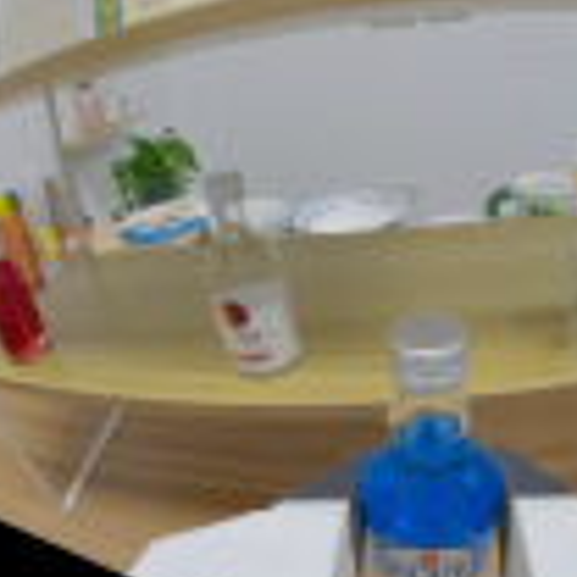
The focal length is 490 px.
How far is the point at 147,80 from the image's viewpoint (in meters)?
1.87

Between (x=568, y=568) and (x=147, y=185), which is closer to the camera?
(x=568, y=568)

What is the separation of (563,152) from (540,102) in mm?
248

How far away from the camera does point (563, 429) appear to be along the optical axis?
342 mm

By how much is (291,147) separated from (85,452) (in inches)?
70.35

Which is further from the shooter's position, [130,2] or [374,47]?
[374,47]

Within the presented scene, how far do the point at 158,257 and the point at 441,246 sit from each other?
23.9 centimetres

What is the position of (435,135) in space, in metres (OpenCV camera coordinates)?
(0.594, -0.631, 1.866)

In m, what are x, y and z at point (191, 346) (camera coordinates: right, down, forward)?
(-0.058, 0.035, 0.281)

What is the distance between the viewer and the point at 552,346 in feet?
0.68

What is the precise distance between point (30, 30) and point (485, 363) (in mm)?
271

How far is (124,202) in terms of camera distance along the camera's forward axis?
146.1cm

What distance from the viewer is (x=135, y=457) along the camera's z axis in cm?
43.0

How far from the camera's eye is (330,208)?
2.224ft

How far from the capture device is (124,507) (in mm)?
374

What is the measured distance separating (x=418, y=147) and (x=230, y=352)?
1869 mm

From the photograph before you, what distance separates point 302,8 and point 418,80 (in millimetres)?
1865

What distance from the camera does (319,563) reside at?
3.10 inches

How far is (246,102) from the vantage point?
6.517 ft

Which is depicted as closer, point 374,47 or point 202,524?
point 202,524

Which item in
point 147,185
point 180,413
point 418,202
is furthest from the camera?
point 418,202

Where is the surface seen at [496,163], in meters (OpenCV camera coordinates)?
(0.866, -0.523, 1.860)

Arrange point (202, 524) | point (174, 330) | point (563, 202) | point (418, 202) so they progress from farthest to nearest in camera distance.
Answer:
point (418, 202) > point (563, 202) > point (202, 524) > point (174, 330)
